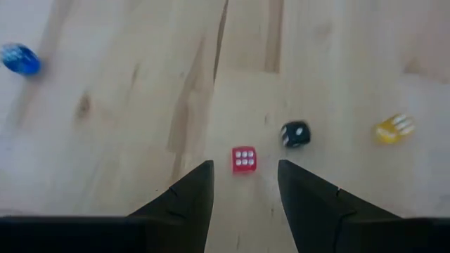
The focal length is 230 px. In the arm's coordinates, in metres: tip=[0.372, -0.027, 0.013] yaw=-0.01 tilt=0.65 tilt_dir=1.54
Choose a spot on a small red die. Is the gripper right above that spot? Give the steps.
Small red die: pixel (242, 153)
Going straight down, the gripper lands at: (243, 173)
Offset right in the image ≈ 0.000 m
Offset up in the image ≈ 0.012 m
Image right, in the arm's axes = (cos(yaw), sin(yaw)) = (cos(-0.01), sin(-0.01)) = (1.000, -0.010)
Image up, in the arm's axes = (-sin(yaw), cos(yaw)) = (0.010, 1.000)
Move = offset right × image right + offset up × image up = 0.000 × (1.000, -0.010) + 0.012 × (0.010, 1.000) = (0.000, 0.012) m
Goal = tip + move = (0.372, -0.027) + (0.000, 0.012) = (0.372, -0.015) m
Length of the move = √(0.000² + 0.012²) = 0.012 m
Lined up (within 0.02 m)? 0.012 < 0.02, so yes
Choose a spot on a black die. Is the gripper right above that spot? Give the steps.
Black die: pixel (296, 132)
Going straight down, the gripper lands at: (243, 173)
Offset right in the image ≈ 0.031 m
Offset up in the image ≈ 0.023 m
Image right, in the arm's axes = (cos(yaw), sin(yaw)) = (cos(-0.01), sin(-0.01)) = (1.000, -0.010)
Image up, in the arm's axes = (-sin(yaw), cos(yaw)) = (0.010, 1.000)
Move = offset right × image right + offset up × image up = 0.031 × (1.000, -0.010) + 0.023 × (0.010, 1.000) = (0.031, 0.023) m
Goal = tip + move = (0.372, -0.027) + (0.031, 0.023) = (0.403, -0.004) m
Length of the move = √(0.031² + 0.023²) = 0.039 m
Lined up (within 0.02 m)? 0.039 ≥ 0.02, so no
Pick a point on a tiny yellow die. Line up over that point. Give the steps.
Tiny yellow die: pixel (394, 128)
Going straight down, the gripper lands at: (243, 173)
Offset right in the image ≈ 0.095 m
Offset up in the image ≈ 0.027 m
Image right, in the arm's axes = (cos(yaw), sin(yaw)) = (cos(-0.01), sin(-0.01)) = (1.000, -0.010)
Image up, in the arm's axes = (-sin(yaw), cos(yaw)) = (0.010, 1.000)
Move = offset right × image right + offset up × image up = 0.095 × (1.000, -0.010) + 0.027 × (0.010, 1.000) = (0.095, 0.026) m
Goal = tip + move = (0.372, -0.027) + (0.095, 0.026) = (0.467, -0.001) m
Length of the move = √(0.095² + 0.026²) = 0.098 m
Lined up to begin with (within 0.02 m)? 0.098 ≥ 0.02, so no
